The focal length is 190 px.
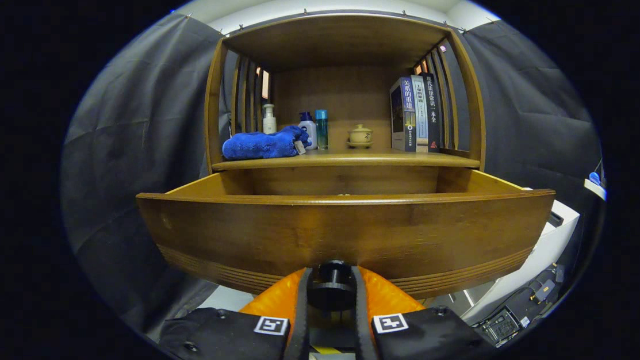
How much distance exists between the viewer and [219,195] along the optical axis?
1.128 feet

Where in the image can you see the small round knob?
(332, 283)

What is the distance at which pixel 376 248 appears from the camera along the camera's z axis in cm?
14.0

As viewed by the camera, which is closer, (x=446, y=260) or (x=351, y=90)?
(x=446, y=260)

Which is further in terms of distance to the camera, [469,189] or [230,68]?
[230,68]

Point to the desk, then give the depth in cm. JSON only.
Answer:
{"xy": [349, 159], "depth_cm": 31.1}

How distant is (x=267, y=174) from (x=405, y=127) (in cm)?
37.8

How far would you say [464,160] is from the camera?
28.5cm

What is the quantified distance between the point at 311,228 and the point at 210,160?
1.061ft

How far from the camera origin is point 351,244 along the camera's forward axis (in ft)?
0.466

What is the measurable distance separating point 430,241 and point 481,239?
0.205 feet

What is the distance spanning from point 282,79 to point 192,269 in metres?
0.727

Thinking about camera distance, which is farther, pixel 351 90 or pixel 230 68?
pixel 230 68

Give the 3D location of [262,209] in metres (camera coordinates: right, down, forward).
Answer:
(-0.047, 0.027, 0.146)

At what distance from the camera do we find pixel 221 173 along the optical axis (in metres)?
0.355

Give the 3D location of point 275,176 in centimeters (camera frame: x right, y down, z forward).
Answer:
(-10.9, -1.1, 45.0)

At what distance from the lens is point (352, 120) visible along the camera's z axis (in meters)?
0.625

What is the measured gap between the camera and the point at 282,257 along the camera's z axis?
0.505 ft

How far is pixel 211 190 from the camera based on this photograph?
1.058 feet
